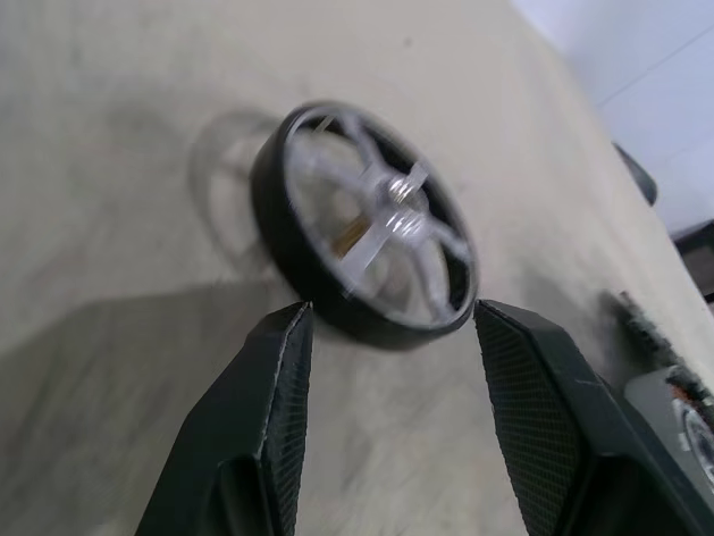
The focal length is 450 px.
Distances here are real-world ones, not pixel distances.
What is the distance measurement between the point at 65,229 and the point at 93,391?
0.115 feet

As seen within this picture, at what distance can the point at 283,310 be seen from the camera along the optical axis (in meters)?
0.102

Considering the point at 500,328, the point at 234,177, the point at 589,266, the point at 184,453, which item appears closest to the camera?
the point at 184,453

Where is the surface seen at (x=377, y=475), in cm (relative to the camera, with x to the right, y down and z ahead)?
(0.5, 5.5, 11.7)

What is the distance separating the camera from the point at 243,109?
0.490ft

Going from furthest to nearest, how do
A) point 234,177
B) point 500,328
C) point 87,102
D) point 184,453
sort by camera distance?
point 234,177
point 87,102
point 500,328
point 184,453

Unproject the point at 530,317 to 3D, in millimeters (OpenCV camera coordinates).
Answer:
(34, 10, 88)

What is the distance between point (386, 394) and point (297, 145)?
3.09 inches

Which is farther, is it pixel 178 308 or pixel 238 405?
pixel 178 308

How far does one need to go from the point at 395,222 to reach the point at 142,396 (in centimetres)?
8.6

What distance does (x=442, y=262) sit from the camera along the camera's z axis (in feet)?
0.505

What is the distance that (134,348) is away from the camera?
0.303ft

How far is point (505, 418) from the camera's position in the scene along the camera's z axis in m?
0.087

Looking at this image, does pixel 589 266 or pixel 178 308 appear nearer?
pixel 178 308

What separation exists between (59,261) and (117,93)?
0.174 feet

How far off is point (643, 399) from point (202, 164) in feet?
0.875

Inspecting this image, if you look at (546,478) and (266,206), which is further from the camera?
(266,206)

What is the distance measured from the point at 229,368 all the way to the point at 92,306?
0.036m

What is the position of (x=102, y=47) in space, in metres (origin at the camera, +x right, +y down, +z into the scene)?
(-0.070, -0.061, 0.122)

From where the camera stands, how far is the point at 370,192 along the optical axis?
14.2 cm

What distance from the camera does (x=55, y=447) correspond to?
77mm

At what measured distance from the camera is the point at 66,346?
3.33 inches

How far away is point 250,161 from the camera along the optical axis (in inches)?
5.54
